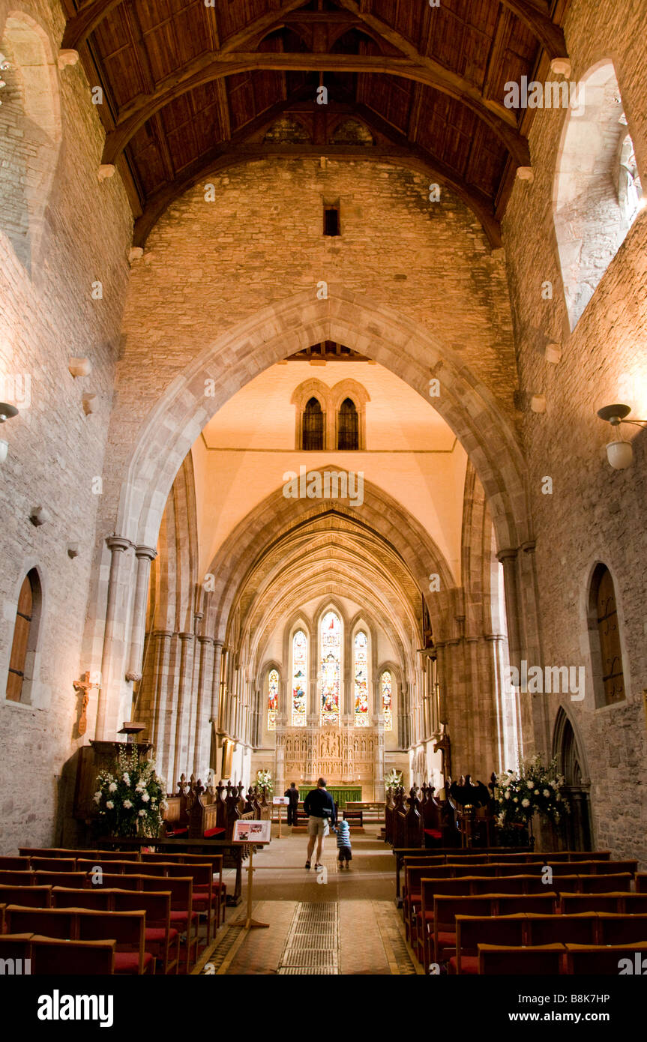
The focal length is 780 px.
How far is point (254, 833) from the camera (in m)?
7.648
